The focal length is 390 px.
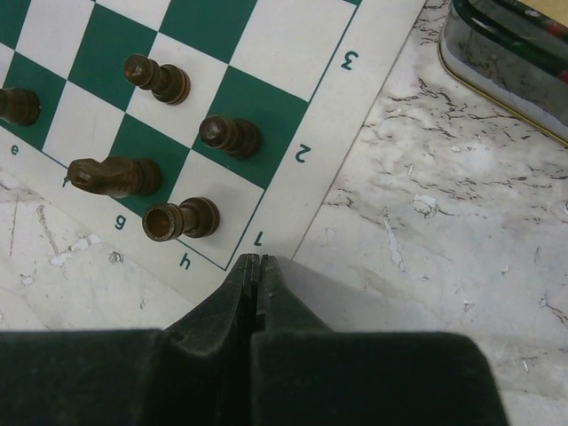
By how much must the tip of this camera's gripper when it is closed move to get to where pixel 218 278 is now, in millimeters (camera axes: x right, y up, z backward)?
(-18, -7, -10)

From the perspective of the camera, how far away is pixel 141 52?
0.164m

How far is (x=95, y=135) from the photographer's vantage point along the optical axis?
174 millimetres

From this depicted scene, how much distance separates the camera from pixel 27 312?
0.194 m

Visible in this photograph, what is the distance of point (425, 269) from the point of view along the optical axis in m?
0.136

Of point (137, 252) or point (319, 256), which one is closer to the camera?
point (319, 256)

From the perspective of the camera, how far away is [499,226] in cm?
12.9

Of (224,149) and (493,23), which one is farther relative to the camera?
(224,149)

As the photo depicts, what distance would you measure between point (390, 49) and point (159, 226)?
3.97 inches

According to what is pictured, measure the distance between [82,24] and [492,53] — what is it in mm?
169

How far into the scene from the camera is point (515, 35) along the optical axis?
84 millimetres

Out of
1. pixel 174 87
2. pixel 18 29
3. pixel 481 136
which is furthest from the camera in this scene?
pixel 18 29

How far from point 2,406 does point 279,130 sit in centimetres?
12.9

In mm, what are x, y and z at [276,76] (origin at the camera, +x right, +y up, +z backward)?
(-3, 52, -147)

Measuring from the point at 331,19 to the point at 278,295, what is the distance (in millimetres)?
101

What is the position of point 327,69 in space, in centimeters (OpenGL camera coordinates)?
(1.6, 5.2, -14.1)

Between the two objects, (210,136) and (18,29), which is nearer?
(210,136)

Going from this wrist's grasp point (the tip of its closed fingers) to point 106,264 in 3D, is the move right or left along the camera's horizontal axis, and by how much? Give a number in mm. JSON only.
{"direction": "left", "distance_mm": 74}

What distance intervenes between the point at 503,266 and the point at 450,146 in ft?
0.143

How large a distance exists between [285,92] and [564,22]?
0.294 feet

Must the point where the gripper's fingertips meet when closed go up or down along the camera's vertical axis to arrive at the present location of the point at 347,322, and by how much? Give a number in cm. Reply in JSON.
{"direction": "down", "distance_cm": 2.1}

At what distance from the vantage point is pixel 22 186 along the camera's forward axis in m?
0.190

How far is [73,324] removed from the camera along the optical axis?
18.6 cm

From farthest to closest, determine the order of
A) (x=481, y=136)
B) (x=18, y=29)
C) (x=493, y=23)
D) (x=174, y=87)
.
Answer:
(x=18, y=29)
(x=174, y=87)
(x=481, y=136)
(x=493, y=23)

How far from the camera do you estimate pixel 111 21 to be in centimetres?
16.8

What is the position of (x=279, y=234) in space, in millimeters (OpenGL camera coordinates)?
(-2, -8, -150)

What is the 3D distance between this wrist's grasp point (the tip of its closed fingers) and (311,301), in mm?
24
